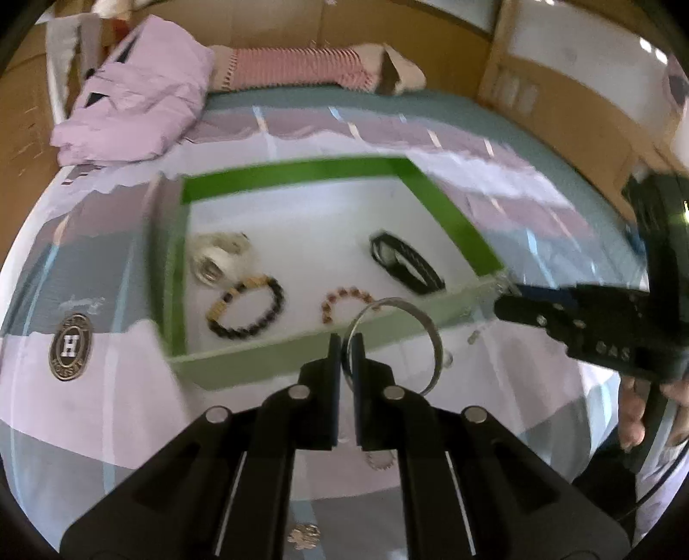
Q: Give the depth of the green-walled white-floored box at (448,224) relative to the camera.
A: ~28 cm
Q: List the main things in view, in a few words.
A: Gripper, metal ring, box, bracelets, striped bedding, pink fabric, hand, black device
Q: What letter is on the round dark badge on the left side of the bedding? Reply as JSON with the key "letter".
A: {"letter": "H"}
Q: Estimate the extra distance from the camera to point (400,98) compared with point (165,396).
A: ~68 cm
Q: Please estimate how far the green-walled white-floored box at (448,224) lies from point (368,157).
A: ~13 cm
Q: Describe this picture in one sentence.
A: A black two-fingered gripper holds a thin metal ring in front of a green and white box of bracelets on a striped bed, while a hand holds another black device at the right.
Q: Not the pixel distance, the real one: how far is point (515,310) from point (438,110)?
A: ~97 cm
